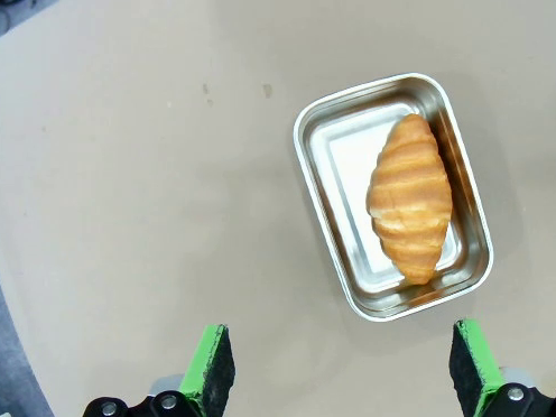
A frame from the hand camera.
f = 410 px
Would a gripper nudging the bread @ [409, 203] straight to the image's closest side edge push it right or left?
Right
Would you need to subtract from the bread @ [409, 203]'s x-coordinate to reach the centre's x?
Yes
